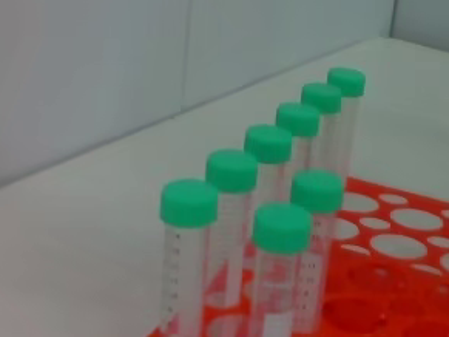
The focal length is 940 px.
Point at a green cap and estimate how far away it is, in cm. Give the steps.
Position in the image: (189, 203)
Opposite edges: (161, 204), (216, 204)
Apparent size = 216 − 161 = 55 px
Actual size ≈ 2.0 cm
Distance = focal length × actual size / apparent size = 940 × 2.0 / 55 = 34.2 cm
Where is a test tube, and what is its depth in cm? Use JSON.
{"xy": [281, 223], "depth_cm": 34.0}
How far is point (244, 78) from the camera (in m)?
0.812
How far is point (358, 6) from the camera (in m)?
0.974
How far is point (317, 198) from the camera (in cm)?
37.4
